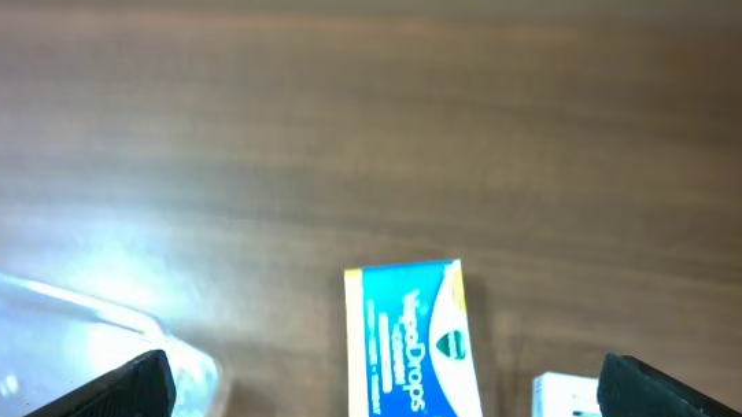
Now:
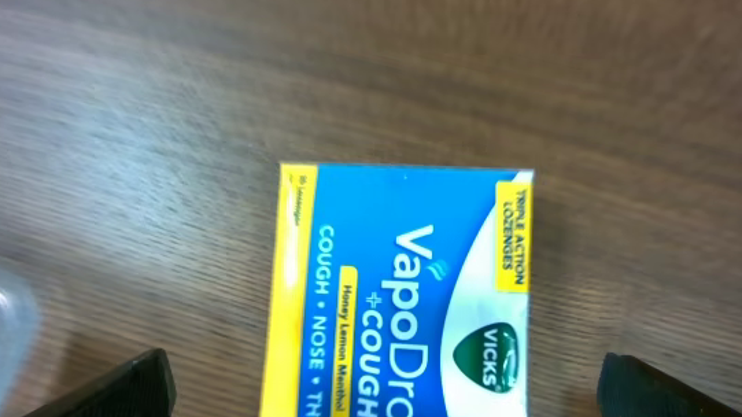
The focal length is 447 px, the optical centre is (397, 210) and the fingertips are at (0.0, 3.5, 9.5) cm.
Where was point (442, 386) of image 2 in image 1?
[432, 361]
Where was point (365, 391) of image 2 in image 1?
[397, 371]
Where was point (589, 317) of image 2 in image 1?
[503, 331]
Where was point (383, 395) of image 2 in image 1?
[406, 371]
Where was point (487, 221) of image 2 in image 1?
[442, 284]
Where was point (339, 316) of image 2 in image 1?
[381, 339]
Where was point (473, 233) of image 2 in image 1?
[437, 290]
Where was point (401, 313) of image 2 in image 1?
[409, 332]
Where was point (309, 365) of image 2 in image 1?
[369, 364]
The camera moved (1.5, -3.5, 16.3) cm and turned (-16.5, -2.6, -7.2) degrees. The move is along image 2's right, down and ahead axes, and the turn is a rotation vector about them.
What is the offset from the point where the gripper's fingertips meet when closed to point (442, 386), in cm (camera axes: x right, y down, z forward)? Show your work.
Same point in image 1: (432, 361)
Lens distortion: small
With the camera's turn undone = (432, 361) rotated by (16.5, 2.6, 7.2) degrees = (440, 232)
Shift in y = 232 - 386 = -154 px
Pixels from centre = 232 - 210 = 22 px
Depth = (focal length * move down - pixels from centre * move ahead) / shift = (447 * (-3.5) - 22 * 16.3) / (-154) = (-1564.5 - 358.6) / (-154) = -1923.1 / (-154) = 12.5 cm
Right of the camera = (x - centre x) * depth / focal length = (442 - 397) * 12.5 / 447 = 1.3 cm
Down from the camera = (y - centre y) * depth / focal length = (386 - 210) * 12.5 / 447 = 4.9 cm
From the fingertips = (right, down, depth) - fingertips = (1.3, 4.9, 12.5) - (0.0, 3.5, 9.5) = (1.3, 1.4, 3.0) cm
If I closed now, would that point be between the fingertips? no
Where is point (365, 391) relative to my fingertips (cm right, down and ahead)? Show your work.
Same point in image 1: (397, 371)
Lens distortion: small
With the camera's turn undone = (397, 371) rotated by (16.5, 2.6, 7.2) degrees = (406, 236)
Shift in y = 236 - 391 = -155 px
Pixels from centre = 236 - 210 = 26 px
Depth = (focal length * move down - pixels from centre * move ahead) / shift = (447 * (-3.5) - 26 * 16.3) / (-155) = (-1564.5 - 423.8) / (-155) = -1988.3 / (-155) = 12.8 cm
Right of the camera = (x - centre x) * depth / focal length = (365 - 397) * 12.8 / 447 = -0.9 cm
Down from the camera = (y - centre y) * depth / focal length = (391 - 210) * 12.8 / 447 = 5.2 cm
From the fingertips = (right, down, depth) - fingertips = (-0.9, 5.2, 12.8) - (0.0, 3.5, 9.5) = (-0.9, 1.7, 3.3) cm
If I closed now, would that point be between the fingertips? no
